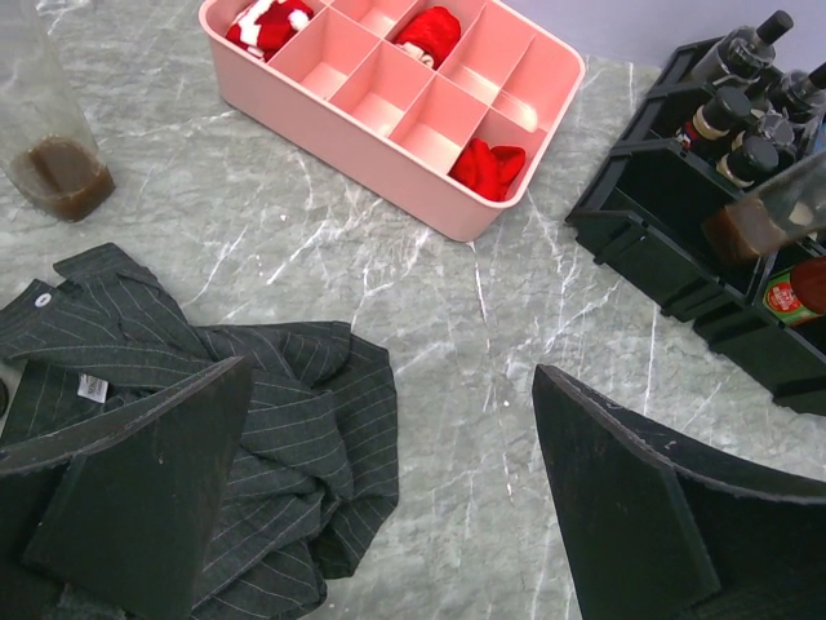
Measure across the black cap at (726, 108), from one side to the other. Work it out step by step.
Physical size ≈ 3.6 cm
Opposite edges: (715, 97), (739, 122)
Size in pixels = √((739 − 715)² + (122 − 97)²) = 35 px
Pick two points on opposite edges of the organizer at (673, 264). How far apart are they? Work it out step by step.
Physical size ≈ 35.4 cm
Opposite edges: (634, 115), (783, 405)
Size in pixels = √((783 − 634)² + (405 − 115)²) = 326 px
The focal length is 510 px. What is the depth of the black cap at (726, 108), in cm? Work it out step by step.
Depth = focal length × physical size / size in pixels = 510 × 3.6 / 35 = 52.5 cm
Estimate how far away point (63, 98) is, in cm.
31.8
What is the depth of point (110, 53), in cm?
46.6
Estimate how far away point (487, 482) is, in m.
0.415
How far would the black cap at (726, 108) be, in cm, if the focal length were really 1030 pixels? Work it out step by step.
Depth = focal length × physical size / size in pixels = 1030 × 3.6 / 35 = 105.9 cm
